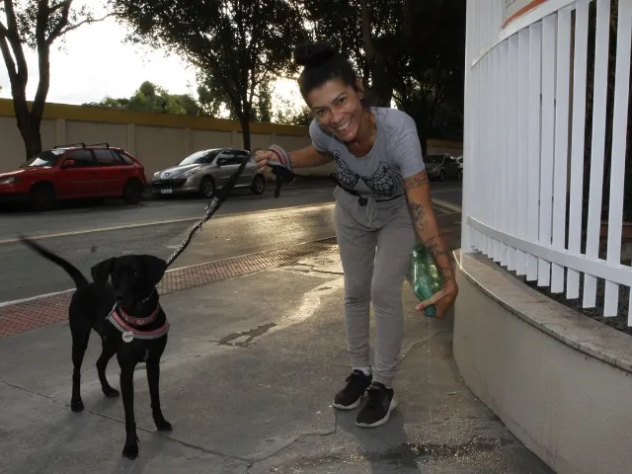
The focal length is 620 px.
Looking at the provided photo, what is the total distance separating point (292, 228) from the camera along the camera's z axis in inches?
442

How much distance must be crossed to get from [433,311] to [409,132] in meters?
0.85

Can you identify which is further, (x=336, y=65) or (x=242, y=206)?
(x=242, y=206)

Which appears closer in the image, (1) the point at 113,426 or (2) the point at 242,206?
(1) the point at 113,426

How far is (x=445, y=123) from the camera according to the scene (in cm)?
5334

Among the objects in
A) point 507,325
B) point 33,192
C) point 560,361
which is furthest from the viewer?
point 33,192

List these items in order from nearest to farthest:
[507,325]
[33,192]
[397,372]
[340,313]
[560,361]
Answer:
[560,361] → [507,325] → [397,372] → [340,313] → [33,192]

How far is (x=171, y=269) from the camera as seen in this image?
24.2ft

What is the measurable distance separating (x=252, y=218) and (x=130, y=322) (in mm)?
9719

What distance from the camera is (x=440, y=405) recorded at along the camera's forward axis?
3.36m

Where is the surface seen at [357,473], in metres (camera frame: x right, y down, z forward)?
(0.18, 1.01, 2.66)

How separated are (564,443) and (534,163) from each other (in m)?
1.38

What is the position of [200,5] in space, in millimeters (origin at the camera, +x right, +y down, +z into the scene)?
(-4449, -8960, 24082)

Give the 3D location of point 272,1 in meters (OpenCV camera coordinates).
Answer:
(-1.81, -9.70, 25.58)

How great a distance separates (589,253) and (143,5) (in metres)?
23.0

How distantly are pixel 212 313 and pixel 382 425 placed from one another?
99.5 inches

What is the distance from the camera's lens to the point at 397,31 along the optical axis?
27269 millimetres

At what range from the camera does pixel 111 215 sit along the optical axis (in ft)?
43.0

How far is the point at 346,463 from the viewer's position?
2744 mm

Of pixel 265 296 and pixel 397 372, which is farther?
pixel 265 296

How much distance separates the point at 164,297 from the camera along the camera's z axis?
5.86 m

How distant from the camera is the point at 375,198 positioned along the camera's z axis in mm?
3093

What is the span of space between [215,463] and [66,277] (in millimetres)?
4888
